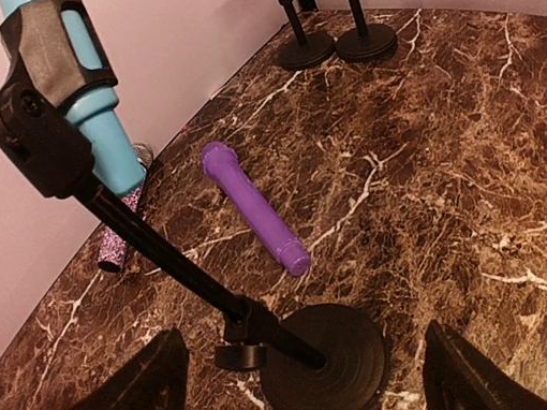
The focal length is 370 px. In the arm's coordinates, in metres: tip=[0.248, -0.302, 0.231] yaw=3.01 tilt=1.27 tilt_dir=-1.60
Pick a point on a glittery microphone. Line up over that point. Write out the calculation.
Glittery microphone: at (114, 248)
Where the gripper would land: below the picture
Gap right in the picture ≈ -0.322 m
Gap up in the picture ≈ 0.207 m
Picture right, in the arm's axes = (cos(yaw), sin(yaw)) = (cos(3.01), sin(3.01)) = (-0.991, 0.131)
Picture up, in the arm's axes = (-sin(yaw), cos(yaw)) = (-0.131, -0.991)
Move = gap right × picture right + gap up × picture up = -0.322 × (-0.991, 0.131) + 0.207 × (-0.131, -0.991) = (0.292, -0.247) m
Target = tip + move = (0.248, -0.302) + (0.292, -0.247) = (0.540, -0.549) m
Distance to move = √(0.292² + (-0.247)²) = 0.382 m
Already lined up (within 0.02 m)? 0.382 ≥ 0.02, so no
